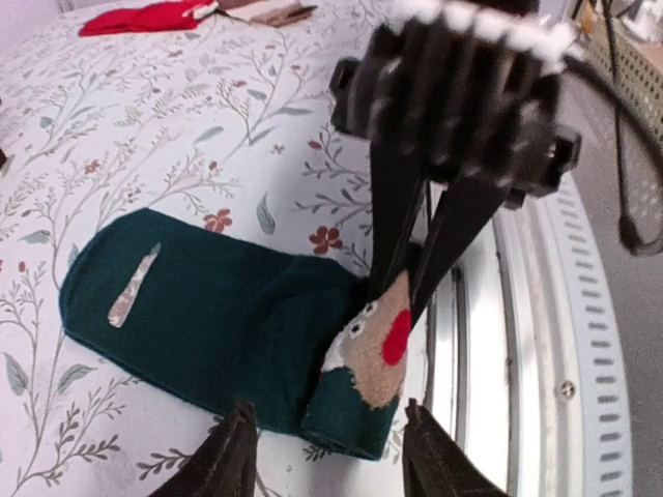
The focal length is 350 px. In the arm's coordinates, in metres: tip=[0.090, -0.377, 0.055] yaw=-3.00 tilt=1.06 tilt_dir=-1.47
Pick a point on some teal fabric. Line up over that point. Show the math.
Teal fabric: pixel (235, 320)
Going straight down, the gripper lands at: (326, 426)
Error right in the picture ≈ -0.040 m
Error up in the picture ≈ 0.049 m
Picture right, in the arm's axes = (cos(yaw), sin(yaw)) = (cos(-3.00), sin(-3.00)) = (-0.990, -0.141)
Picture up, in the arm's axes = (-sin(yaw), cos(yaw)) = (0.141, -0.990)
Move = error right × picture right + error up × picture up = -0.040 × (-0.990, -0.141) + 0.049 × (0.141, -0.990) = (0.047, -0.043) m
Goal = tip + move = (0.090, -0.377) + (0.047, -0.043) = (0.137, -0.420) m
Length of the move = √(0.047² + (-0.043)²) = 0.064 m
Lined up before the move (within 0.02 m)? 0.064 ≥ 0.02, so no
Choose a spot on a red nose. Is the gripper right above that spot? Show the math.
Red nose: pixel (395, 347)
Going straight down, the gripper lands at: (326, 426)
Error right in the picture ≈ 0.025 m
Error up in the picture ≈ 0.029 m
Picture right, in the arm's axes = (cos(yaw), sin(yaw)) = (cos(-3.00), sin(-3.00)) = (-0.990, -0.141)
Picture up, in the arm's axes = (-sin(yaw), cos(yaw)) = (0.141, -0.990)
Move = error right × picture right + error up × picture up = 0.025 × (-0.990, -0.141) + 0.029 × (0.141, -0.990) = (-0.021, -0.032) m
Goal = tip + move = (0.090, -0.377) + (-0.021, -0.032) = (0.069, -0.409) m
Length of the move = √((-0.021)² + (-0.032)²) = 0.038 m
Lined up (within 0.02 m)? 0.038 ≥ 0.02, so no
